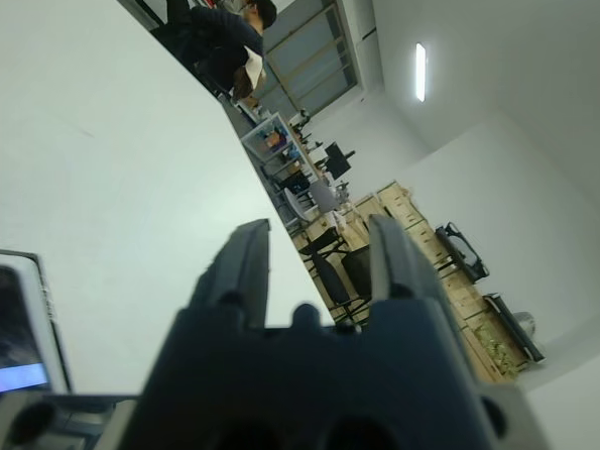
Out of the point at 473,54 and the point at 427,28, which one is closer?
the point at 473,54

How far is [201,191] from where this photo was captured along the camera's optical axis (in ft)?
1.431

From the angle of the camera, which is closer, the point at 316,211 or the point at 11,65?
the point at 11,65

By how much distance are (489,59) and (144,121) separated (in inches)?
139.07

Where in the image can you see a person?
(220, 23)

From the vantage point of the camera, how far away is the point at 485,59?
114.59 inches

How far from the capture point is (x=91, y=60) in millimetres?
375

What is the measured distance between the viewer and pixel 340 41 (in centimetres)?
457.2

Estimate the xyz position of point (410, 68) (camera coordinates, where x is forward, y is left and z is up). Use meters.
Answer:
(4.152, -1.539, 2.172)

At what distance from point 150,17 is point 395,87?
11.464 feet

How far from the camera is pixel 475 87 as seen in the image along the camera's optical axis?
3258mm

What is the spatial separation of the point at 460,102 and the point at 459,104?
1.14 inches

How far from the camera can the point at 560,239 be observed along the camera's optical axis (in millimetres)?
2779

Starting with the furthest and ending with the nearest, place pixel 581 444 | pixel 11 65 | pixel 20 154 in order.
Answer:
pixel 581 444
pixel 11 65
pixel 20 154

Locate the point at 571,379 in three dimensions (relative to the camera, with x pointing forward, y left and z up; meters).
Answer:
(1.945, -1.918, -1.094)

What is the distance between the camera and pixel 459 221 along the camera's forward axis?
310.6 centimetres

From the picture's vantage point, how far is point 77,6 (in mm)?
424

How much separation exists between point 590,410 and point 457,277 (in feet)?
4.283
